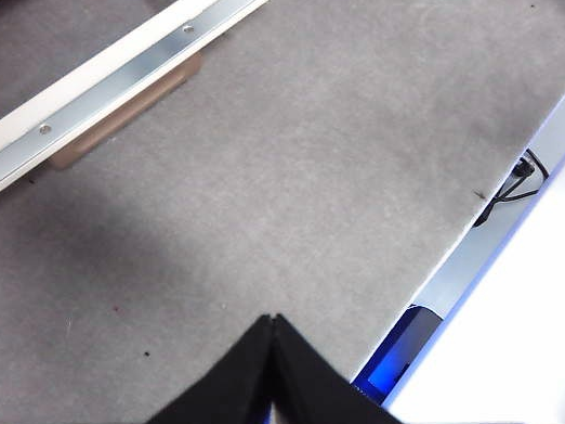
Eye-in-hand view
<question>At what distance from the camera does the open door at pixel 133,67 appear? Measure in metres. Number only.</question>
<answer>0.337</answer>
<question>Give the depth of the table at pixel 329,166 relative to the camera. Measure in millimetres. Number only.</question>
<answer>379</answer>
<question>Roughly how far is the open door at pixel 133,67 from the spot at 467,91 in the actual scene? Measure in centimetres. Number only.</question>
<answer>26.7</answer>
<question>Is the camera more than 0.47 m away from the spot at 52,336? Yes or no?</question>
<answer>no</answer>
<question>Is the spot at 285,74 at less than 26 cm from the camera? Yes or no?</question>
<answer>no</answer>
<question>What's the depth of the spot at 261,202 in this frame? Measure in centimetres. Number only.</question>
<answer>36.2</answer>
